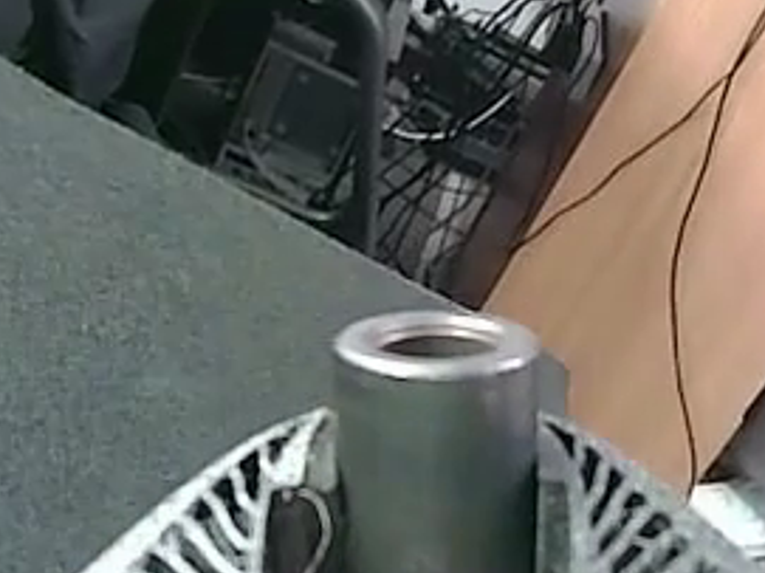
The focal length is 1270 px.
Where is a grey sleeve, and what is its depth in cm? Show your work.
Location: (436, 554)
Opposite edges: (338, 517), (535, 529)
Size in pixels = sqrt((535 - 338)^2 + (529 - 517)^2) = 197 px
Actual size ≈ 2.0 cm
Depth = focal length * actual size / size in pixels = 1270 * 2.0 / 197 = 12.9 cm
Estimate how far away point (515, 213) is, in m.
1.715
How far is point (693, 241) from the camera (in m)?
1.575
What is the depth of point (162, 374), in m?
0.329
